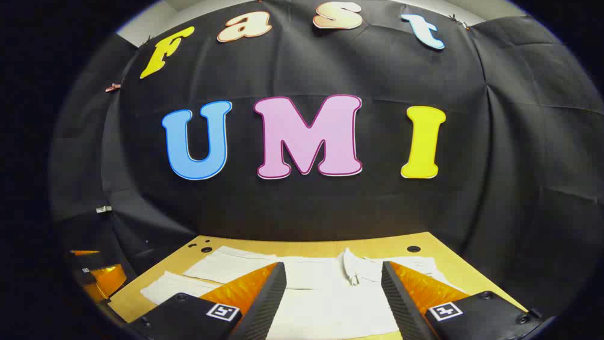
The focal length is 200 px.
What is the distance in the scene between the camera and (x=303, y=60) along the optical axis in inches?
22.73

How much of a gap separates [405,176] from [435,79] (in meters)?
0.476

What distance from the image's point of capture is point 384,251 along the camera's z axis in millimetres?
616

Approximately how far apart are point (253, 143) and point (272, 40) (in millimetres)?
453

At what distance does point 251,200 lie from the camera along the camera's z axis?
701mm

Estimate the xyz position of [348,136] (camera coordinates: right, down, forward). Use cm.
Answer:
(15.0, -12.5, 61.0)

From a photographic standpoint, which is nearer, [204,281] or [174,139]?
[204,281]

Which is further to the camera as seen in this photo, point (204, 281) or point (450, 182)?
point (450, 182)

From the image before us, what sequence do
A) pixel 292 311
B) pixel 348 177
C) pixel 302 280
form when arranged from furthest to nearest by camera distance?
pixel 348 177 > pixel 302 280 > pixel 292 311

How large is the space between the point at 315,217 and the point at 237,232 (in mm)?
343

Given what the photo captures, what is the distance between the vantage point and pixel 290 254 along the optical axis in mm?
650

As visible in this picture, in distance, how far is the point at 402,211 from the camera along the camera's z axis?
2.216ft

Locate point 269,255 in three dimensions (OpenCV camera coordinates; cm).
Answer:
(-13.2, 35.2, 64.3)

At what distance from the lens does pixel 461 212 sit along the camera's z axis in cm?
64.8

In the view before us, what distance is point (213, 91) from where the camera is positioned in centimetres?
62.0

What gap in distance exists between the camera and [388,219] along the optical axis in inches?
27.16

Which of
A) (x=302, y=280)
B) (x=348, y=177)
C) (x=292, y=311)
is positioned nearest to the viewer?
(x=292, y=311)

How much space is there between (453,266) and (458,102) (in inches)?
28.69

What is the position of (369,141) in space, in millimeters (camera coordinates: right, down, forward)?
(226, -114, 622)

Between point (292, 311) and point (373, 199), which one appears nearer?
point (292, 311)

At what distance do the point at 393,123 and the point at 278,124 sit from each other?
1.287 ft

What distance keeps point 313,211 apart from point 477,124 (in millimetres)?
836

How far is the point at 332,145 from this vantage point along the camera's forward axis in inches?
24.37
